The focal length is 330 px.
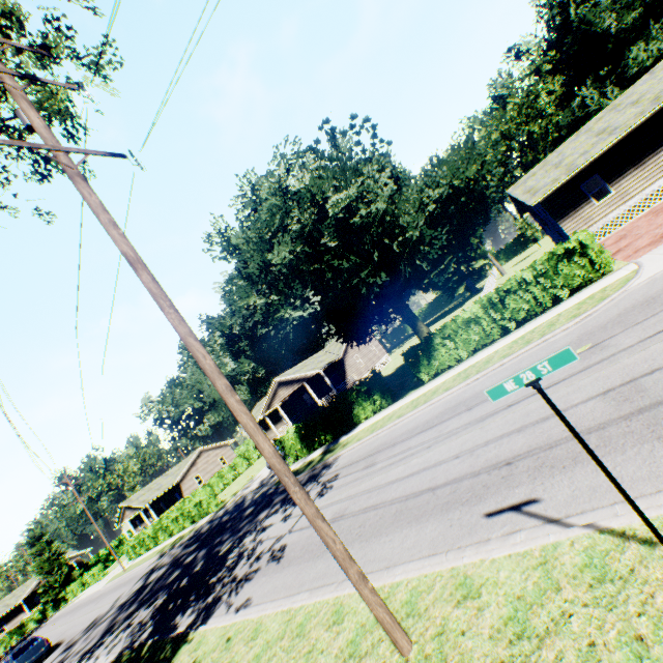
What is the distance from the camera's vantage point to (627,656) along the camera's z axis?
290cm

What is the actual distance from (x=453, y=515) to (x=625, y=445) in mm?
3130

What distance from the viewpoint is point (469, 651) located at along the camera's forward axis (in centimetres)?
385

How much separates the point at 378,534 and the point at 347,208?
11.7 m

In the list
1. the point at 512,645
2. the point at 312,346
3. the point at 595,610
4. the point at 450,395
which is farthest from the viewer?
the point at 312,346

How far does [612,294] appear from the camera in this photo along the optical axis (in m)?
10.9

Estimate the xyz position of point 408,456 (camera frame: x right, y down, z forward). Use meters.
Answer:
(2.48, 4.01, 10.64)

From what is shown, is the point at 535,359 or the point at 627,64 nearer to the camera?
the point at 535,359

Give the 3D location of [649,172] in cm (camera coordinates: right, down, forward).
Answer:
(1827, -915, 1908)

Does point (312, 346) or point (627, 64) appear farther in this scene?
point (312, 346)

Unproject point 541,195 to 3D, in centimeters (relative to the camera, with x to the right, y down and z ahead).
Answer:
(1305, -848, 2062)

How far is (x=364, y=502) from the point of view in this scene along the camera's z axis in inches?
384

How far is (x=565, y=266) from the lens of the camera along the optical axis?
46.1 feet

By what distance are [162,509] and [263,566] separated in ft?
172

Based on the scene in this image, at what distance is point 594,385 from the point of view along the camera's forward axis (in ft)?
23.4

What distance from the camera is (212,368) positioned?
4.80 meters

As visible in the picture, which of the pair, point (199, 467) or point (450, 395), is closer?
point (450, 395)

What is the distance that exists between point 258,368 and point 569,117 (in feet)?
205

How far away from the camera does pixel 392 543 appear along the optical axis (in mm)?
7012

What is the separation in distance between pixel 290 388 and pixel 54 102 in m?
28.8

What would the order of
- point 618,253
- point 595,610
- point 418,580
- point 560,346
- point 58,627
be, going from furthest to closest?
1. point 58,627
2. point 618,253
3. point 560,346
4. point 418,580
5. point 595,610

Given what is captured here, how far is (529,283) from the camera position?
14.8 metres

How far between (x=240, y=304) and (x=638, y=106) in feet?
82.6
